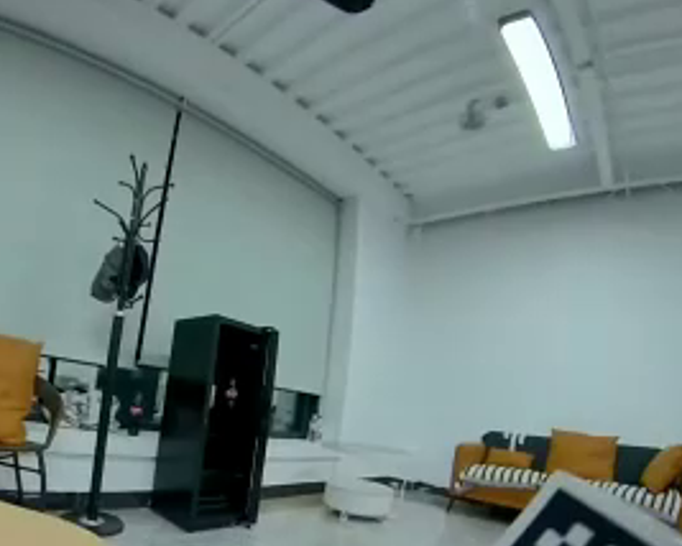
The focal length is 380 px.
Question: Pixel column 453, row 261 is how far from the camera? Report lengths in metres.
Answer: Somewhere near 4.28 m.

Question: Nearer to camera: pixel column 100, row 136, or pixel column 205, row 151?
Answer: Pixel column 100, row 136 is nearer.

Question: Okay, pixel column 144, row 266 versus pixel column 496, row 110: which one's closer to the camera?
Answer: Pixel column 144, row 266, I think.

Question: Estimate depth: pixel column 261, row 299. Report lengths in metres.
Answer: 2.80 m from the camera.

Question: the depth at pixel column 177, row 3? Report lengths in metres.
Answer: Close to 2.16 m.

